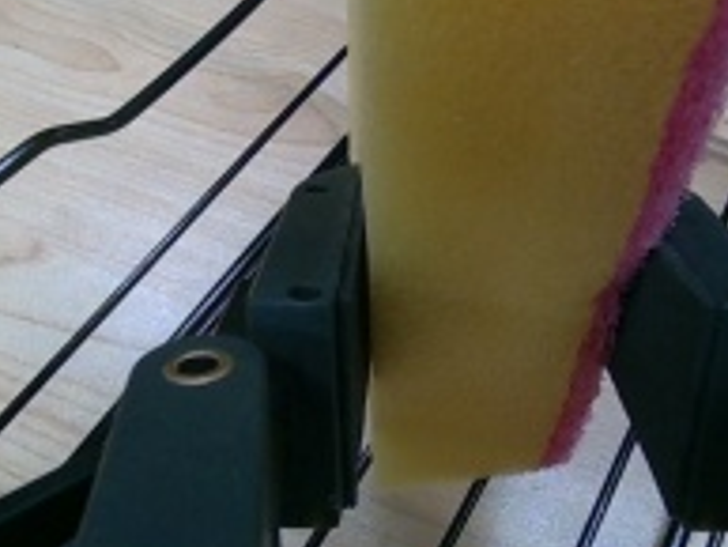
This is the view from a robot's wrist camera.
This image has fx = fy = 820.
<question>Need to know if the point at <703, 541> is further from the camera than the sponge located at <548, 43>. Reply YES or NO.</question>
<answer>YES</answer>
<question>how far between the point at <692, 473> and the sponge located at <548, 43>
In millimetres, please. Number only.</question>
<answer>45</answer>
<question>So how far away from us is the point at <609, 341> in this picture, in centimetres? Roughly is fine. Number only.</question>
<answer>9</answer>
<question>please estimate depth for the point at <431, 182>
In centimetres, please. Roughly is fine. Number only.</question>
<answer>7</answer>
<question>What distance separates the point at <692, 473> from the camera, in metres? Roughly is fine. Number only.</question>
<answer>0.08</answer>
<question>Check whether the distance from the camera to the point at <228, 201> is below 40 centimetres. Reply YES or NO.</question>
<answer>YES</answer>
